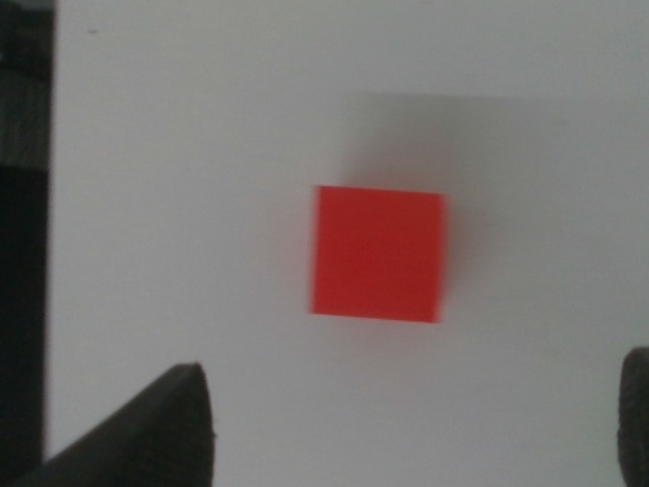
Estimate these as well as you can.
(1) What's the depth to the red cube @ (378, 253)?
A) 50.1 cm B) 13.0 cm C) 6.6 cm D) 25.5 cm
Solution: D
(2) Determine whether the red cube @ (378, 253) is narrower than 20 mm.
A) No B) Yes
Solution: A
